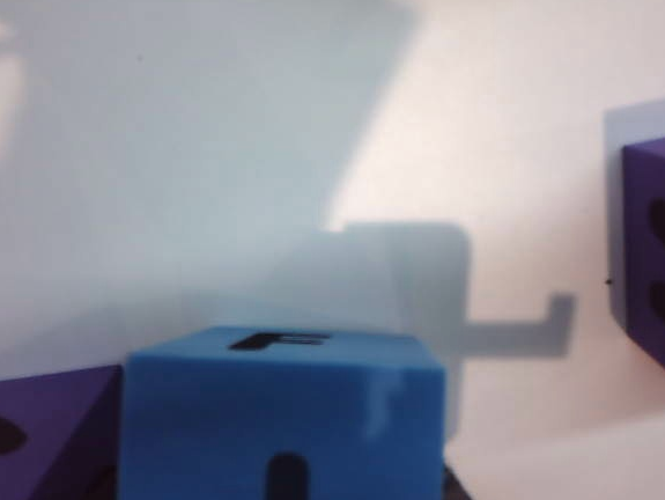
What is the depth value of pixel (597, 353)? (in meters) 0.136
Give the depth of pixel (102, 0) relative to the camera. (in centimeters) 10.7
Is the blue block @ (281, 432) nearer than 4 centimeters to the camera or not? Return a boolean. False
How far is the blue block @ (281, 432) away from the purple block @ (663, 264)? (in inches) 3.4
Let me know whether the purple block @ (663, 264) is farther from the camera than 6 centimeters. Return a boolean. True
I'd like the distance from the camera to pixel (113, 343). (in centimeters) 13.3
